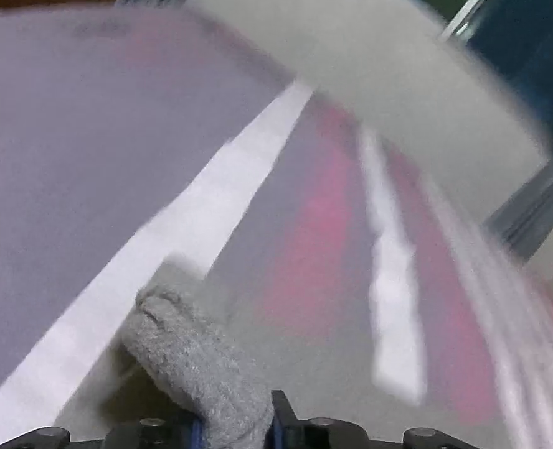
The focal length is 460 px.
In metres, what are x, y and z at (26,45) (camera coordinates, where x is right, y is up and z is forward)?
(-0.244, 0.189, 0.398)

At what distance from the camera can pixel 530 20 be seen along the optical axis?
169.5cm

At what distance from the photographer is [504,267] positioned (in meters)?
1.064

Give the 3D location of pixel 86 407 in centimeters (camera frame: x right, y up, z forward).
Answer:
(-8.3, -7.8, 18.0)

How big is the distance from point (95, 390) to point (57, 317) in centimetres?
4.4

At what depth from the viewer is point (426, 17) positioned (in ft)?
5.542

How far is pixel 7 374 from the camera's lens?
16.9 centimetres

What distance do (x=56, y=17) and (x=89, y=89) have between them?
8.26 inches

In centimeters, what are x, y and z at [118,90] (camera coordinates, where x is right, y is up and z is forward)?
(-15.4, 13.8, 43.6)

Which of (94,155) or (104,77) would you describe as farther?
(104,77)

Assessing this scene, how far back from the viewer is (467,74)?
177.2 centimetres

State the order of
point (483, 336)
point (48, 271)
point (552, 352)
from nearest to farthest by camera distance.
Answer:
point (48, 271) < point (483, 336) < point (552, 352)

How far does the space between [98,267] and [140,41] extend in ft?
1.524

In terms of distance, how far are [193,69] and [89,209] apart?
41.5 centimetres

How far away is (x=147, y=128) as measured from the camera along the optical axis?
0.407 m

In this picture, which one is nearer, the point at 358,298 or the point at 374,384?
the point at 374,384

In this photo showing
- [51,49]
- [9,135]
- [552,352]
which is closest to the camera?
[9,135]

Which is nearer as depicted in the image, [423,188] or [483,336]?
[483,336]

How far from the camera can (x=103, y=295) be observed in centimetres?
23.7

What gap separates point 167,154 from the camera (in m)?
0.392

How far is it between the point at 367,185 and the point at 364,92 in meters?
1.198

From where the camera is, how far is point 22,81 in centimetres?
34.4

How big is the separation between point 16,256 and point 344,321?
23.8 centimetres
